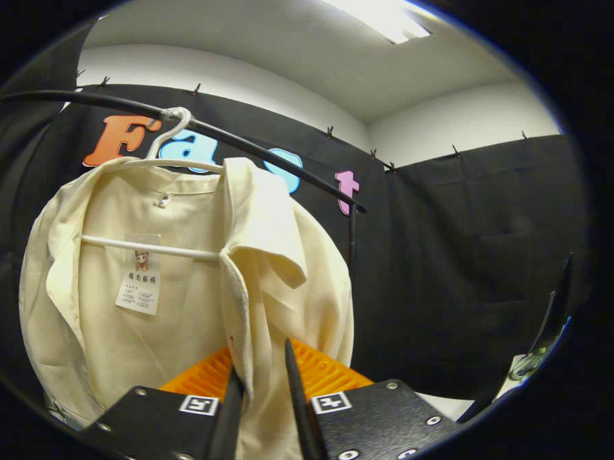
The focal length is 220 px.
Operator: how far between point (132, 235) and point (260, 182)
(Unit: mm)
Robot: 157 millimeters
Operator: Please tell me the depth of the cream shirt located at (177, 314) as seen from the camera. (Unit: mm)
If something is missing from the image, reply not visible.
Robot: 172 millimeters
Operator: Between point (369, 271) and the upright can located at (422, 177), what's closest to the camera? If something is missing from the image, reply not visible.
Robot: not visible
